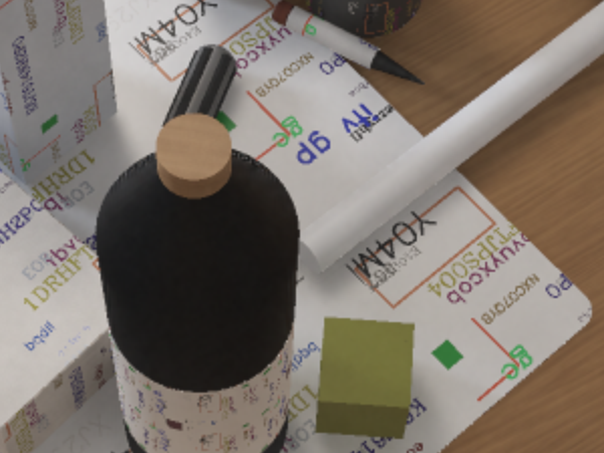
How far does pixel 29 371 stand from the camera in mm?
982

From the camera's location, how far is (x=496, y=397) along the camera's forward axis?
1050 mm

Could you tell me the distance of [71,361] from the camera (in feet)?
3.231

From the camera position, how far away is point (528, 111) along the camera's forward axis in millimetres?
1133

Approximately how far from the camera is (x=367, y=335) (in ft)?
3.322

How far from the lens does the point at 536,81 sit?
1111mm

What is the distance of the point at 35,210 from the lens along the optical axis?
3.353ft

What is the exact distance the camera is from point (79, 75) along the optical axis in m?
1.053
